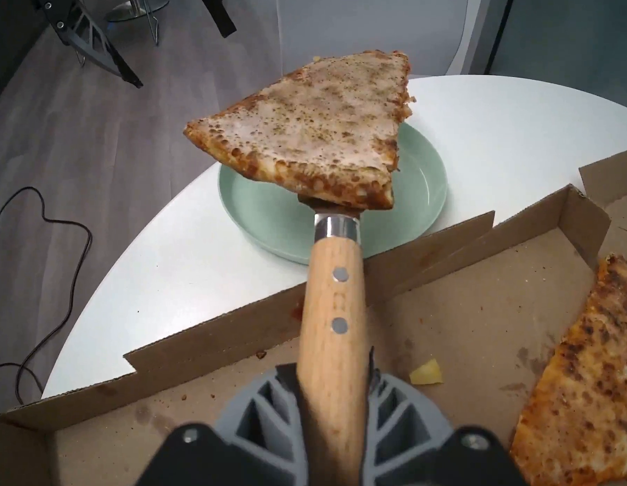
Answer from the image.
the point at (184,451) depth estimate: 0.07 metres
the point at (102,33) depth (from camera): 0.22 metres
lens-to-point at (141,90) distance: 1.90 metres
